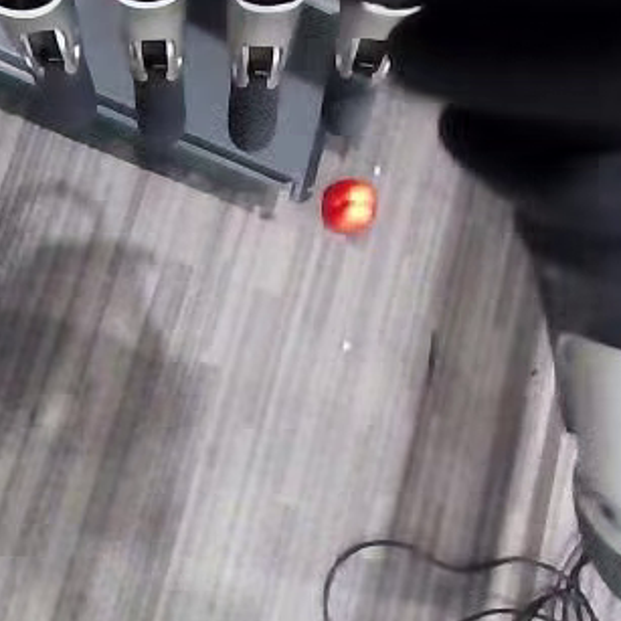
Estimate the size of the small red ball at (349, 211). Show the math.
Actual size ≈ 5.8 cm
Edges: (349, 179), (349, 233)
Apparent size = 233 - 179 = 54 px
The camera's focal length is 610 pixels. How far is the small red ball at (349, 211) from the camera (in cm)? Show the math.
Depth = focal length × actual size / apparent size = 610 × 5.8 / 54 = 65.5 cm
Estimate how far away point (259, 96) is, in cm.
15.9
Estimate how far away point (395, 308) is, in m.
0.724
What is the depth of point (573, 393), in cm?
10.3
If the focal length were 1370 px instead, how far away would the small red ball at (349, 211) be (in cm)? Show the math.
Depth = focal length × actual size / apparent size = 1370 × 5.8 / 54 = 147.1 cm
